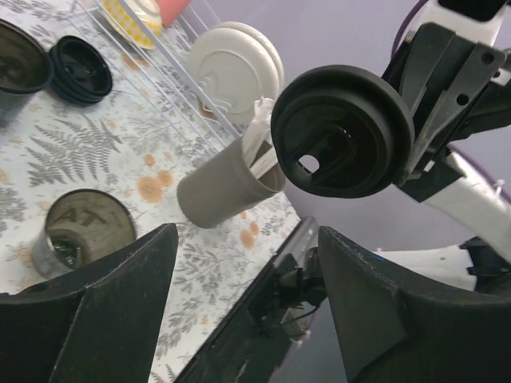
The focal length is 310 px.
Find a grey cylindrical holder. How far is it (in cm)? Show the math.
Pixel: (220, 189)
Edge pixels: (212, 158), (244, 209)
Span in the image = sqrt((244 - 212)**2 + (209 - 158)**2) = 60 px
Physical span ~ 9.4 cm
Distance from the camera = focal length * physical span / span in the image = 310 * 9.4 / 60 = 48.6 cm
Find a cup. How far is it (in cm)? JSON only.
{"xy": [89, 225], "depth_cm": 36.0}
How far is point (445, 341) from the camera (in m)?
0.054
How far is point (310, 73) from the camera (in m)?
0.177
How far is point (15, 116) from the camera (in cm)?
36.0
